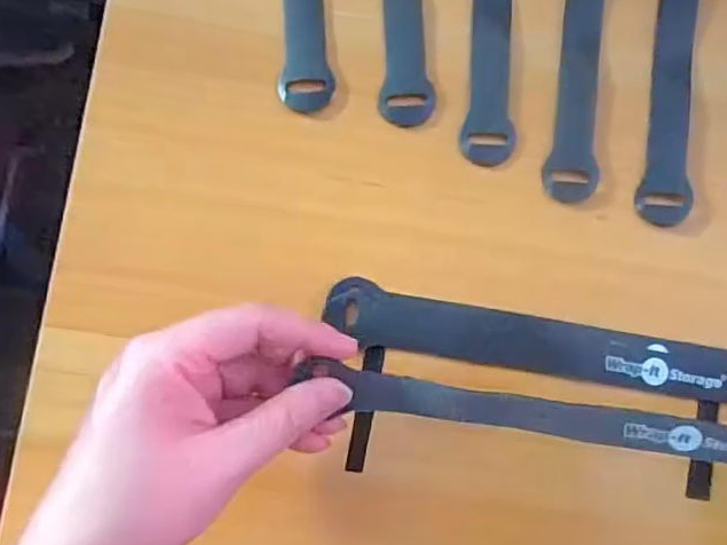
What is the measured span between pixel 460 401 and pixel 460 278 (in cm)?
7.0

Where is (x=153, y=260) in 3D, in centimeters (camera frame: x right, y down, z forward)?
(-9.6, -0.5, 33.5)

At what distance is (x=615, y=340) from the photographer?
288mm

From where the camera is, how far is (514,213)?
1.012 feet

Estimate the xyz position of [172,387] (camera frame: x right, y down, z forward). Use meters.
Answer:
(-0.062, 0.040, 0.234)

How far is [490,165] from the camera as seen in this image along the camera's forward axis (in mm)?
314

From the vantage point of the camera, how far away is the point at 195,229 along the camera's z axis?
0.335m

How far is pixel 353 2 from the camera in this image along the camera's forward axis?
1.131 feet

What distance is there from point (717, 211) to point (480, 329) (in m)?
0.131

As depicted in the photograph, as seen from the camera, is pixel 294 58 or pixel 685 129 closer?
pixel 685 129

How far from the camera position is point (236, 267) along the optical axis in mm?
332

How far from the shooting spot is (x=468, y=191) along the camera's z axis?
1.030 ft

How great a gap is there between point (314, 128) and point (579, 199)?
13.6 cm

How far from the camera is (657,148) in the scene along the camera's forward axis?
302mm

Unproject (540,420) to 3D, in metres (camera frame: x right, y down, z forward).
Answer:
(0.072, 0.060, 0.249)

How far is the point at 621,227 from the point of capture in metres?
0.298

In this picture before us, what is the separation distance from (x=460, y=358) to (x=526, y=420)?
63mm

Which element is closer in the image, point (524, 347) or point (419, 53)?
point (524, 347)

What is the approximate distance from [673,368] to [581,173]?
0.342ft

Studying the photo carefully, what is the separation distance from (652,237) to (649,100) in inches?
2.78
